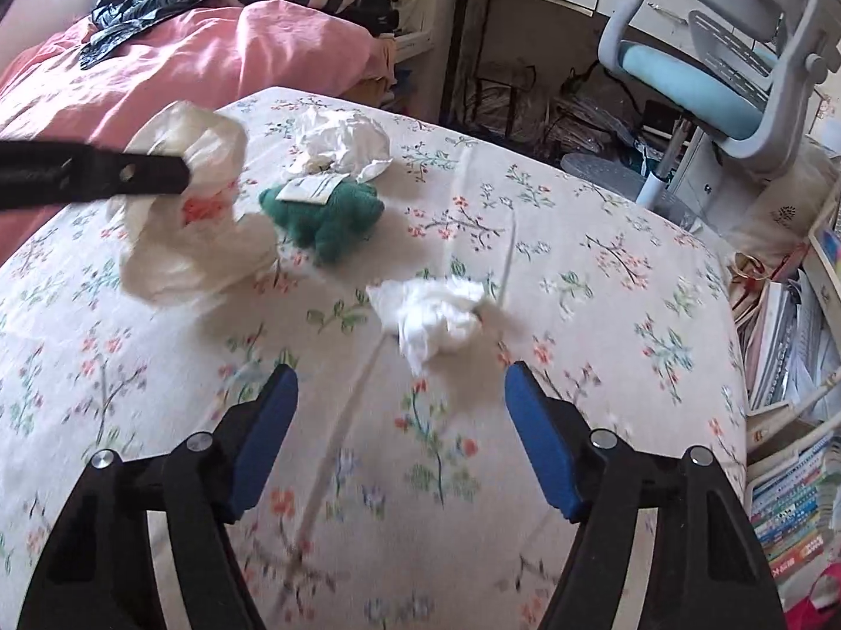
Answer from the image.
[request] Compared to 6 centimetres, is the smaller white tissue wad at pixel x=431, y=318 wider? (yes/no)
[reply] No
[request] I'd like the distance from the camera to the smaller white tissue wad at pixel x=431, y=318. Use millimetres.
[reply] Roughly 145 millimetres
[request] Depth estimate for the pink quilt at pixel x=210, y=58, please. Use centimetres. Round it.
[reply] Roughly 34 centimetres
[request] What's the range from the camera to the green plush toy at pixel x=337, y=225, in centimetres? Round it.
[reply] Roughly 18 centimetres
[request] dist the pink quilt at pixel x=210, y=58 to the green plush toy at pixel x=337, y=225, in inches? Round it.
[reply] Roughly 14 inches
